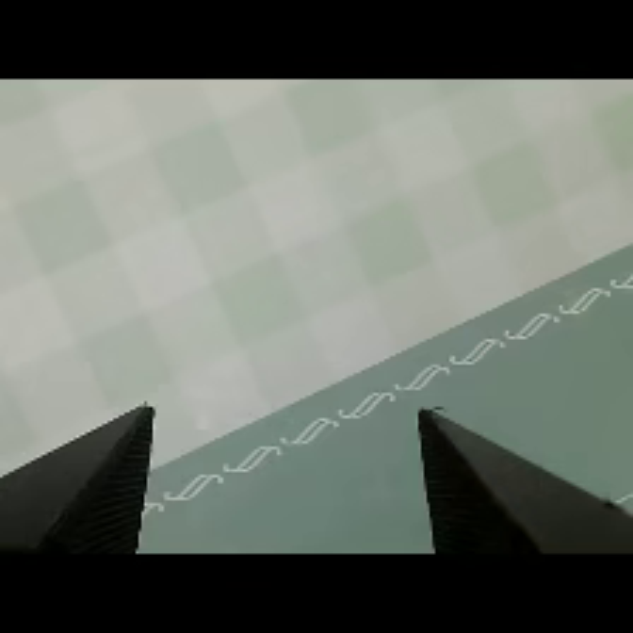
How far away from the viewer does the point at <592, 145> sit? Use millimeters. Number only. 381
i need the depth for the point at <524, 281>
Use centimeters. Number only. 38.0
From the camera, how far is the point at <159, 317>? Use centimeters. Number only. 35.7
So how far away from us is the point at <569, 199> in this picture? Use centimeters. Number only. 38.1
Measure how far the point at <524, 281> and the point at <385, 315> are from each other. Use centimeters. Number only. 8.1
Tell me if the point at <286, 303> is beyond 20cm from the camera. Yes
